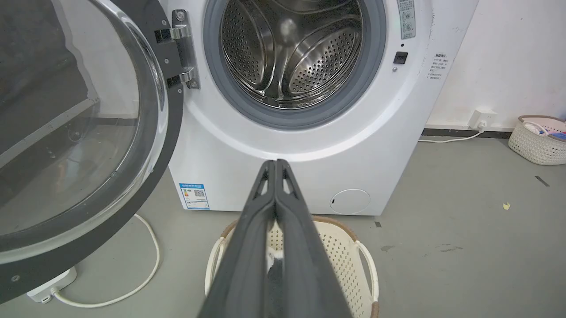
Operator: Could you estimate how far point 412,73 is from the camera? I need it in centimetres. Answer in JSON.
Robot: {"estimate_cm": 41.2}
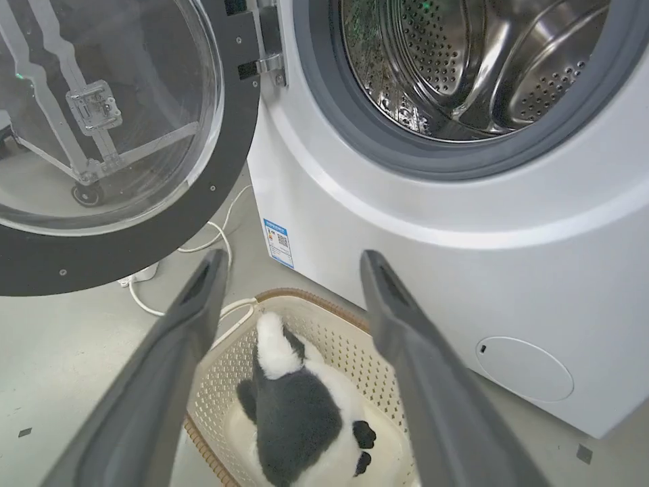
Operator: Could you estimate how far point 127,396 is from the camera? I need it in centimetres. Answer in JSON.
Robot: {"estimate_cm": 6.0}
